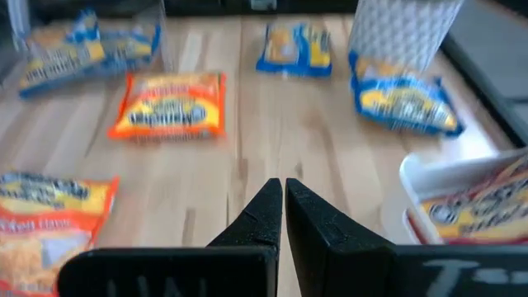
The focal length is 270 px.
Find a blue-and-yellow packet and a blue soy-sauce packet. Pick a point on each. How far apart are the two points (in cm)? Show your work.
Blue-and-yellow packet: pixel (295, 54), depth ~ 40.5 cm
Blue soy-sauce packet: pixel (61, 62), depth ~ 37.3 cm
Gap in the image plane ~ 33.2 cm
Depth gap = 40.5 - 37.3 = 3.2 cm
Total distance = sqrt(gap in the image plane**2 + depth gap**2) = sqrt(33.2**2 + 3.2**2) = 33.4 cm
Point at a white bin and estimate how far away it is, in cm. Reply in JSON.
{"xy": [400, 28], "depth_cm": 34.7}
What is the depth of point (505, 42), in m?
1.987
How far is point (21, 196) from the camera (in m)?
0.253
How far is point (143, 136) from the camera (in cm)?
33.2
